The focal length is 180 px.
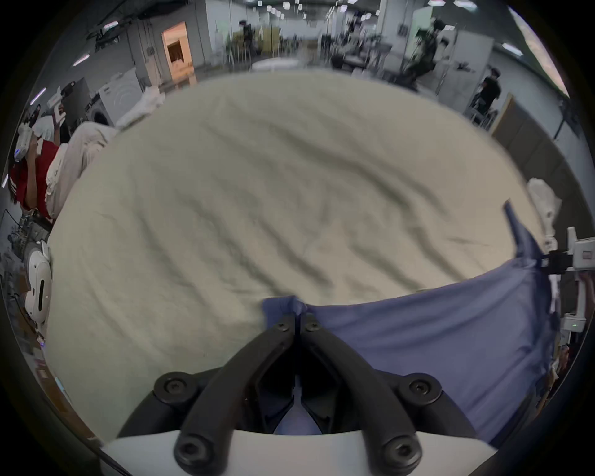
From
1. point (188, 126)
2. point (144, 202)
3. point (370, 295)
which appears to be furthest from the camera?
point (188, 126)

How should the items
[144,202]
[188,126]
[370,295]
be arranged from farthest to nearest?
[188,126], [144,202], [370,295]

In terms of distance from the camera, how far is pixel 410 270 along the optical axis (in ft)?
0.528

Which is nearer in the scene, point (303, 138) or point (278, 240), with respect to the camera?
point (278, 240)

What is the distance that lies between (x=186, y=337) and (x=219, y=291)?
6.2 cm

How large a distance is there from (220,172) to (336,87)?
0.471 meters

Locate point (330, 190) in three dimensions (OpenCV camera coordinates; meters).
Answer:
(0.039, -0.058, 0.202)

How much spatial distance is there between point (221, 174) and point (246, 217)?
0.085 m

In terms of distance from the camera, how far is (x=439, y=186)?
222mm

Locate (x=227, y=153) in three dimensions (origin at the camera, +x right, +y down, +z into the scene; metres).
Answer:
(-0.105, -0.128, 0.232)

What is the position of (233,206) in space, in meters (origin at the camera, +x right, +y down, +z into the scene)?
(-0.074, -0.037, 0.189)

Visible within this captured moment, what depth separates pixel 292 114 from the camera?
288 millimetres

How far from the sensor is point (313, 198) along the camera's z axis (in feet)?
0.640

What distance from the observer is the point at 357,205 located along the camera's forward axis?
193 millimetres

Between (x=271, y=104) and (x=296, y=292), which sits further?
(x=271, y=104)

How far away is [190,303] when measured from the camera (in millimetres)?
145

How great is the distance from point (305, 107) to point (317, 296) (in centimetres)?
37.0

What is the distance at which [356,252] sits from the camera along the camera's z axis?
0.554 feet

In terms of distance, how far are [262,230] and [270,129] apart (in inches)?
7.82

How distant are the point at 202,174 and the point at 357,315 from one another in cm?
25.7

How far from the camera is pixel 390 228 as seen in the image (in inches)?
7.16

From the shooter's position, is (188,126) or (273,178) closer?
(273,178)

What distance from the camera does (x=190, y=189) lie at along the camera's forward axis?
202 millimetres
